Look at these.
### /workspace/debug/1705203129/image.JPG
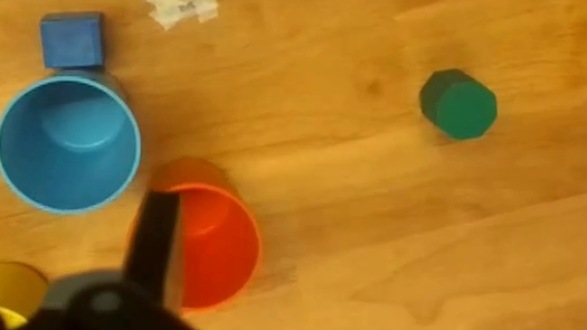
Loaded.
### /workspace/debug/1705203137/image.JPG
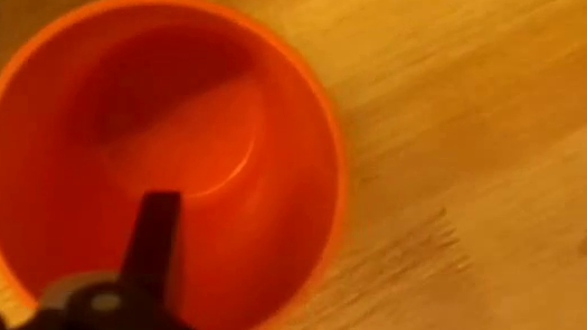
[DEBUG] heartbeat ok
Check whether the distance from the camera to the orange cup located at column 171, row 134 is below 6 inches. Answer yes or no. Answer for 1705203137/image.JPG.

no

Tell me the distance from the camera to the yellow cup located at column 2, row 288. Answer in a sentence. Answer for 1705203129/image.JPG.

It's roughly 19.3 inches from the lens.

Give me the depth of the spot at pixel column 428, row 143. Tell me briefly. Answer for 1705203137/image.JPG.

About 10.2 inches.

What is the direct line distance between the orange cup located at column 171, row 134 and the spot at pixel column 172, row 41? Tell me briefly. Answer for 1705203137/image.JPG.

About 1.1 inches.

